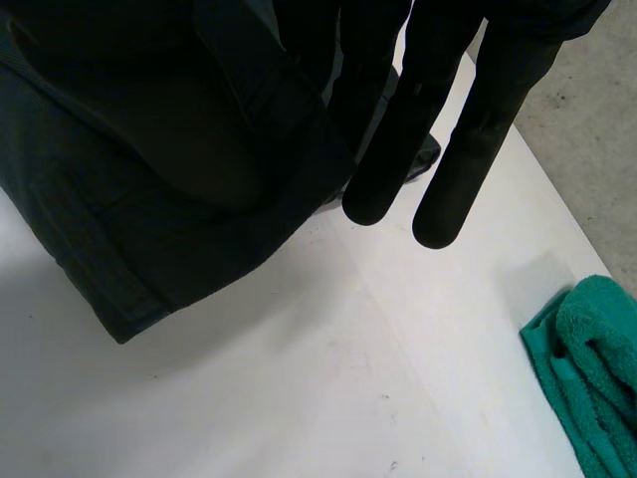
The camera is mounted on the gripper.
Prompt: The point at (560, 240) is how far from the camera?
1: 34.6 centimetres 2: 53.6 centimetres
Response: 2: 53.6 centimetres

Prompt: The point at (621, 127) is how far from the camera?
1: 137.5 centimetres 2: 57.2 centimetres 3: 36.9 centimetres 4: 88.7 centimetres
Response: 2: 57.2 centimetres

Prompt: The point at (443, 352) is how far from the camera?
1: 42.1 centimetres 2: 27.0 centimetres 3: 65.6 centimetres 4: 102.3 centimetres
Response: 2: 27.0 centimetres

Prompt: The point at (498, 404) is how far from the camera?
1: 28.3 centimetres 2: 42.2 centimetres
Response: 1: 28.3 centimetres

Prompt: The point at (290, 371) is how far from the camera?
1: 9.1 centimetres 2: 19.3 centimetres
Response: 2: 19.3 centimetres

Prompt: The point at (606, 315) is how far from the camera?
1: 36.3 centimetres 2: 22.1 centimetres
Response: 1: 36.3 centimetres

